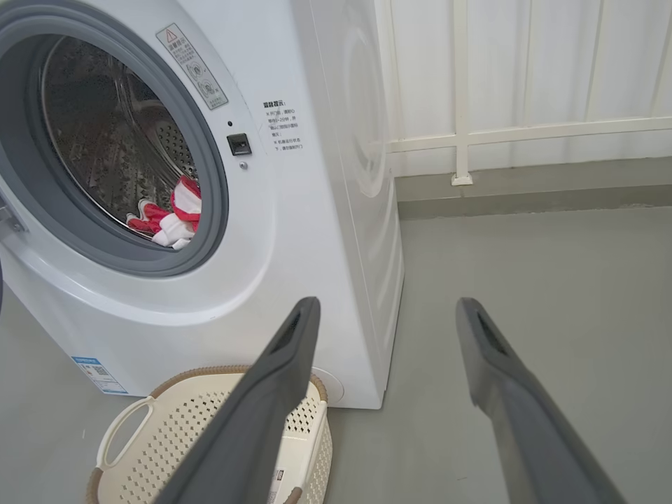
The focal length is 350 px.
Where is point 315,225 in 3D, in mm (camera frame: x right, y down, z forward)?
(-22, -30, 399)

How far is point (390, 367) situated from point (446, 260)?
384 mm

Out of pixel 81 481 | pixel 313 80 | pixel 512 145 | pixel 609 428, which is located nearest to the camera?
pixel 313 80

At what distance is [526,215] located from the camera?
102.3 cm

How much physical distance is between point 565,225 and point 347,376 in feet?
2.652

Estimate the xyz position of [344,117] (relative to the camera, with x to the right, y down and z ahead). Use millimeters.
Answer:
(12, -166, 423)

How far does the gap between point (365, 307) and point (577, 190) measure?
0.877m

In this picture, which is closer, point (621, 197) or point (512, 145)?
point (621, 197)

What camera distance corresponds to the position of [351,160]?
443mm

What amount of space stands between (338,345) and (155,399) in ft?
0.984

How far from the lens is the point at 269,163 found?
372 millimetres

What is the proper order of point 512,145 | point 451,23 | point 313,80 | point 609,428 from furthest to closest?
point 512,145
point 451,23
point 609,428
point 313,80

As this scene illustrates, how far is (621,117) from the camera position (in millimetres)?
969

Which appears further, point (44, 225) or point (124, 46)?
point (44, 225)

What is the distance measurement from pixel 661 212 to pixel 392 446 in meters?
1.007

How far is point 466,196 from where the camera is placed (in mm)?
1080

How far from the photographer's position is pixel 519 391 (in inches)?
2.56

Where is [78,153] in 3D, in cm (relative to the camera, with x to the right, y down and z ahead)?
(-41.8, -16.1, 59.7)

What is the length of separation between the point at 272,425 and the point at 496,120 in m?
1.254

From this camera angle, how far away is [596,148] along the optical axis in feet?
3.557

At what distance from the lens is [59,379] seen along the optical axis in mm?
880

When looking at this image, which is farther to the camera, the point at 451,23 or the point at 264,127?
the point at 451,23

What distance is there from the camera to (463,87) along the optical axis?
39.84 inches
